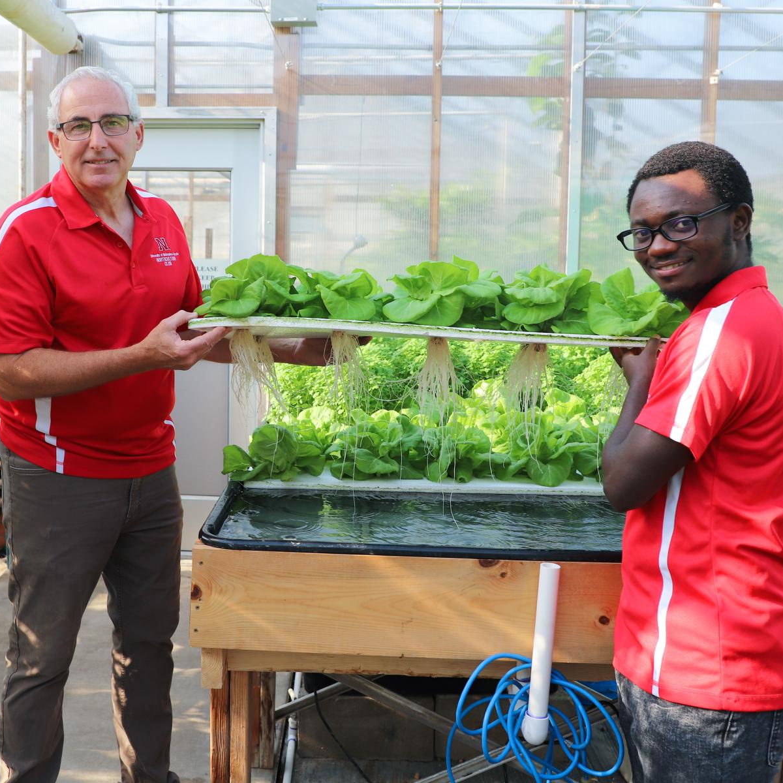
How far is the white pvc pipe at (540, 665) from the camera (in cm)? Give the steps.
Opposite edges: (547, 562), (533, 746)
Physical size ≈ 35.6 cm
Apparent size = √((547 - 533)² + (746 - 562)²) = 185 px
Focal length ≈ 840 px
Distance = focal length · physical size / apparent size = 840 · 35.6 / 185 = 161.6 cm
